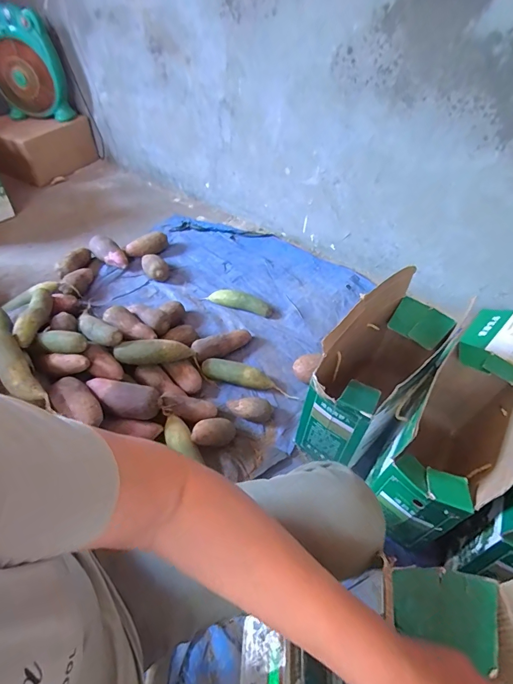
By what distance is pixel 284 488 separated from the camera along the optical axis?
0.390 meters

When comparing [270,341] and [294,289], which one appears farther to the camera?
[294,289]

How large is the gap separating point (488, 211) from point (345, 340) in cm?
58.2

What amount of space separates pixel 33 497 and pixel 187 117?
1.418m

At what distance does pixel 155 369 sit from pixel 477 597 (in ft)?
2.473

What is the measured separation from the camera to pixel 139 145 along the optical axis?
59.32 inches

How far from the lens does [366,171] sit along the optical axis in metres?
1.095

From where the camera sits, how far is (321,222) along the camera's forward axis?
1.299 m

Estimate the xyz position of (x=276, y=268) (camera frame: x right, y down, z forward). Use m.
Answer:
(0.069, -0.255, 1.301)

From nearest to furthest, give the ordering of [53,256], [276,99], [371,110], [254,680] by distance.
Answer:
[254,680] → [371,110] → [276,99] → [53,256]

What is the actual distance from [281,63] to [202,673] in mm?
1394

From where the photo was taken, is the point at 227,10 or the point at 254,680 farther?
the point at 227,10

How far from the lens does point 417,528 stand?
2.209 feet

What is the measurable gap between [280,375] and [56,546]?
0.833 meters

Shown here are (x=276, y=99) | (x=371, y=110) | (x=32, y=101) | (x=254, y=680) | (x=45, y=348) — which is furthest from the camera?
(x=32, y=101)

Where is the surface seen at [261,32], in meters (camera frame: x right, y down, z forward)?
(0.013, -0.840, 1.019)

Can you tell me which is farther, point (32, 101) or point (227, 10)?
point (32, 101)

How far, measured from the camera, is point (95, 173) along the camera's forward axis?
1.590m

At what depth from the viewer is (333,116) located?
3.466ft

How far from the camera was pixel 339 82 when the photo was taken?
986mm

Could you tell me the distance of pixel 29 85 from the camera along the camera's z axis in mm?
1371

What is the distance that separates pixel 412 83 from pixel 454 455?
91.0 cm

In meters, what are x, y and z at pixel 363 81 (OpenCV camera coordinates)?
(0.273, -0.665, 0.956)
